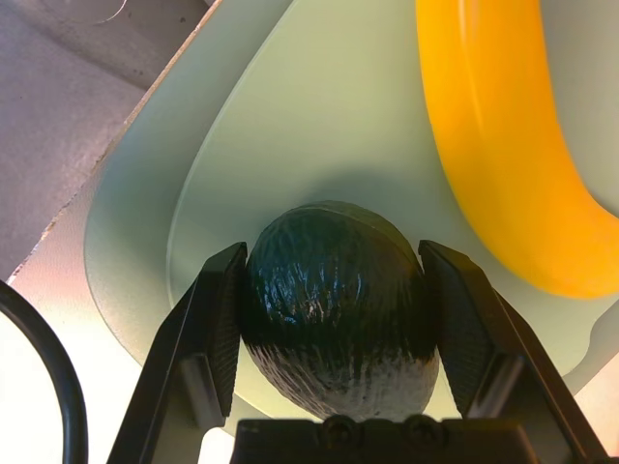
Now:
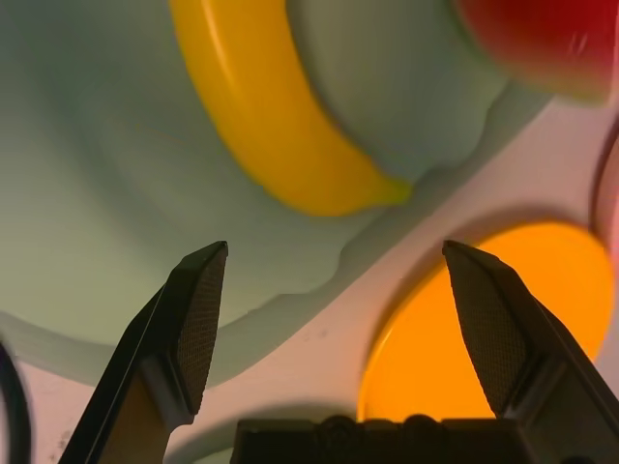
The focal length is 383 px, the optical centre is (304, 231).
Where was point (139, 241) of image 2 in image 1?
hidden
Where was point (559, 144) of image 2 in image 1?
out of view
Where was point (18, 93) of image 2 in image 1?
[266, 225]
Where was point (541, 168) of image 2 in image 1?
out of view
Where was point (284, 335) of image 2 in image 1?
hidden
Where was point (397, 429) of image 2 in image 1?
on the gripper
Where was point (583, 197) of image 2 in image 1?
out of view
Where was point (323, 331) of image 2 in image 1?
hidden
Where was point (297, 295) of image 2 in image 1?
hidden
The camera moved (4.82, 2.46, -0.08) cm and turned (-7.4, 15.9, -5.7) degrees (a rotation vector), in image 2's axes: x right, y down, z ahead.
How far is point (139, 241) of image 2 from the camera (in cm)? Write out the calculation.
Match in image 1: hidden, so can't triangulate
Estimated depth ≈ 16.1 cm
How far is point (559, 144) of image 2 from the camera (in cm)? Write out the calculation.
Match in image 1: out of view, so can't triangulate
Estimated depth ≈ 21.3 cm
